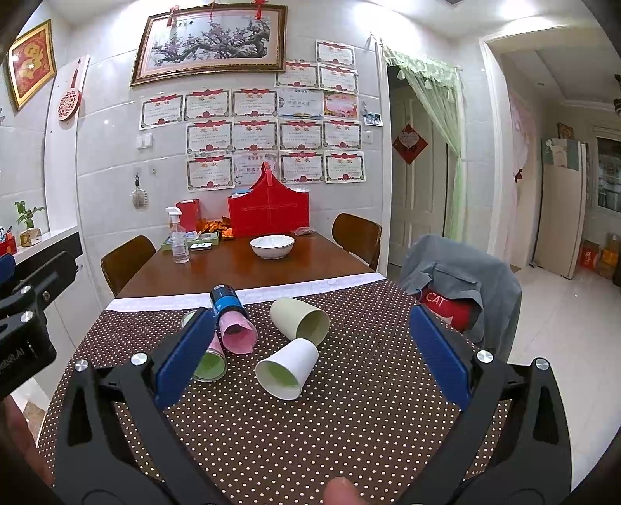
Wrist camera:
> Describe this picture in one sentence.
A gripper with blue pads reaches over a dining table with a polka-dot cloth and several cups lying on it, in a home with rows of certificates on the wall.
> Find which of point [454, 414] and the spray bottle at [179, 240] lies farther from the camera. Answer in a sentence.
Seen from the camera, of point [454, 414] and the spray bottle at [179, 240] the further one is the spray bottle at [179, 240].
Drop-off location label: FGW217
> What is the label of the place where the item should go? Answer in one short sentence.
The item should go to FGW217.
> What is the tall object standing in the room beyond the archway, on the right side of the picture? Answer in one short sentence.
It is a refrigerator.
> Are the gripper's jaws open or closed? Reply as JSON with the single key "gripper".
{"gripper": "open"}
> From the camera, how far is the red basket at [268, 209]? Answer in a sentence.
From where the picture was taken, the red basket at [268, 209] is about 118.0 cm away.
